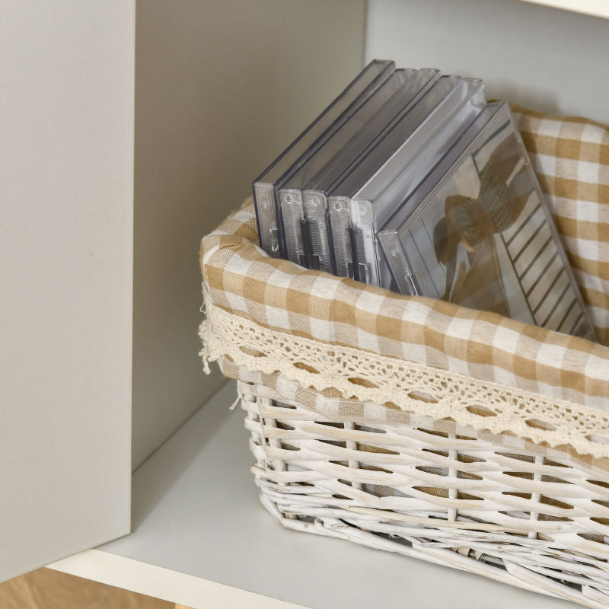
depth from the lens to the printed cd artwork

Approximately 62.7cm.

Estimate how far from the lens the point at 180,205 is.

Approximately 60.0cm.

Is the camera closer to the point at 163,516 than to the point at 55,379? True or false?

False.

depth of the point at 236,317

Approximately 52.2cm.

